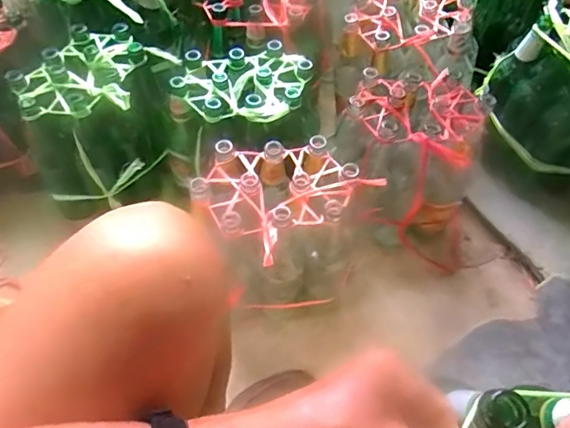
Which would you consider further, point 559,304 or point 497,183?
point 497,183

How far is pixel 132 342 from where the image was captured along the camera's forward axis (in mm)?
283

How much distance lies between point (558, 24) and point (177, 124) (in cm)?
66.9

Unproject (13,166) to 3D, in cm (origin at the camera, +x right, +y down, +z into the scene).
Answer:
(-49.7, -8.8, 87.8)

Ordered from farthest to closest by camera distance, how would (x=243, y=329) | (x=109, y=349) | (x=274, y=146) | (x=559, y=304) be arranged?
(x=243, y=329), (x=274, y=146), (x=559, y=304), (x=109, y=349)

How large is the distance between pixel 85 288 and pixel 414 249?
0.72 m

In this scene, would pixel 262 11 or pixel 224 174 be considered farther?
pixel 262 11

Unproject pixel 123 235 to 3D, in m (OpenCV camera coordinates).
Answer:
(-0.105, 0.014, 0.311)

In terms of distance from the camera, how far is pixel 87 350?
11.02 inches

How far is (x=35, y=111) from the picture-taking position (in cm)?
71.3

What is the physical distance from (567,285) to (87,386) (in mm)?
573

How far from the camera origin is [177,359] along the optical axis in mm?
295

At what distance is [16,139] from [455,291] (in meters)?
0.83

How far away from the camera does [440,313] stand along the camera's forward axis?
847 millimetres

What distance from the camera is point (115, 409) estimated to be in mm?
283

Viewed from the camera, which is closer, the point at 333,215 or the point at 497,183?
the point at 333,215

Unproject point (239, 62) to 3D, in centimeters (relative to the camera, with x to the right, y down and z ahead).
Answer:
(-7.5, -25.0, 79.5)

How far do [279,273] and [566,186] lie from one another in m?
0.63

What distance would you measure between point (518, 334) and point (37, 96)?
0.75 m

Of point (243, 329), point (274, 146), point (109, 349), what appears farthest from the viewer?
point (243, 329)

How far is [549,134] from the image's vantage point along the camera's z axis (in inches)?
34.26

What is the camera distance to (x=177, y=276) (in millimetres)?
296

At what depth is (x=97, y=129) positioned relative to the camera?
82.7 centimetres
